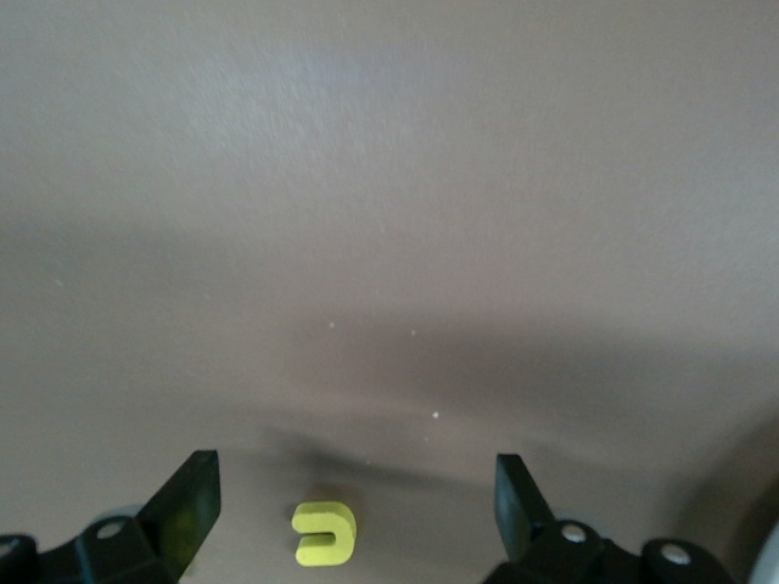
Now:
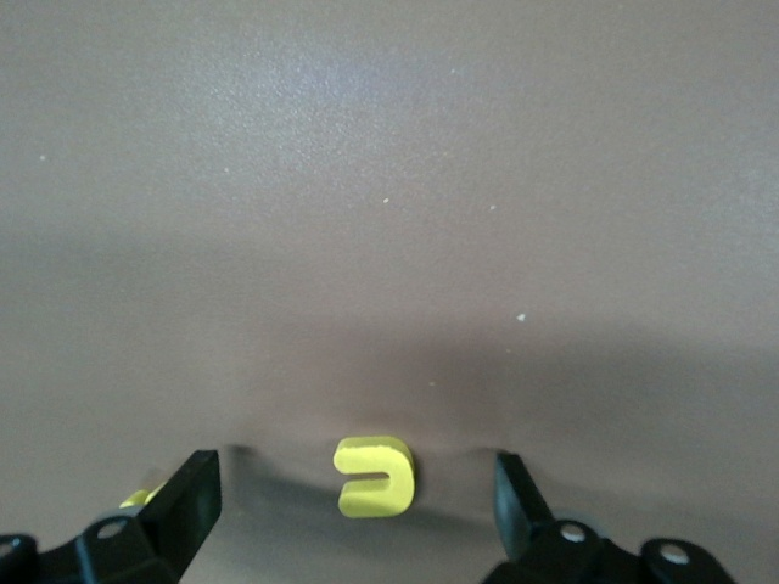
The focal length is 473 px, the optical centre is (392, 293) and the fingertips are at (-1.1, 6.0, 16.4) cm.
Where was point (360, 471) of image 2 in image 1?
[312, 531]
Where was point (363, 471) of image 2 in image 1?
[314, 531]
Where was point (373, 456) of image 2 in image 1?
[322, 520]
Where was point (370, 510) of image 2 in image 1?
[320, 560]
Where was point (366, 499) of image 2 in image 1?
[317, 552]
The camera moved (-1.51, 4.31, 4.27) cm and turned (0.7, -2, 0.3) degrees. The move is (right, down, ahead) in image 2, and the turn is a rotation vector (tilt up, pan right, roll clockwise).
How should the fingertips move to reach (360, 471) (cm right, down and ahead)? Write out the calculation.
In image 1: (312, 531)
Lens distortion: small
Without the rotation = (312, 531) rotated by (-0.7, 2, -0.3) degrees = (330, 537)
Parallax in y = 537 - 471 = 66 px
Pixels from centre = 537 - 293 = 244 px
Depth = (focal length * move down - pixels from centre * move ahead) / parallax = (473 * 4.31 - 244 * 4.27) / 66 = (2038.63 - 1041.88) / 66 = 996.75 / 66 = 15.1 cm
Right of the camera = (x - centre x) * depth / focal length = (360 - 392) * 15.1 / 473 = -1.0 cm
Down from the camera = (y - centre y) * depth / focal length = (471 - 293) * 15.1 / 473 = 5.7 cm
Offset = (right, down, depth) - fingertips = (-1.0, 5.7, 15.1) - (-1.1, 6.0, 16.4) = (0.1, -0.3, -1.3) cm
Between the fingers? yes
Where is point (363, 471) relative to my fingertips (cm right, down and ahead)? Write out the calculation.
In image 1: (314, 531)
Lens distortion: small
Without the rotation = (314, 531) rotated by (-0.7, 2, -0.3) degrees = (332, 537)
Parallax in y = 537 - 471 = 66 px
Pixels from centre = 537 - 293 = 244 px
Depth = (focal length * move down - pixels from centre * move ahead) / parallax = (473 * 4.31 - 244 * 4.27) / 66 = (2038.63 - 1041.88) / 66 = 996.75 / 66 = 15.1 cm
Right of the camera = (x - centre x) * depth / focal length = (363 - 392) * 15.1 / 473 = -0.9 cm
Down from the camera = (y - centre y) * depth / focal length = (471 - 293) * 15.1 / 473 = 5.7 cm
Offset = (right, down, depth) - fingertips = (-0.9, 5.7, 15.1) - (-1.1, 6.0, 16.4) = (0.2, -0.3, -1.3) cm
Between the fingers? yes
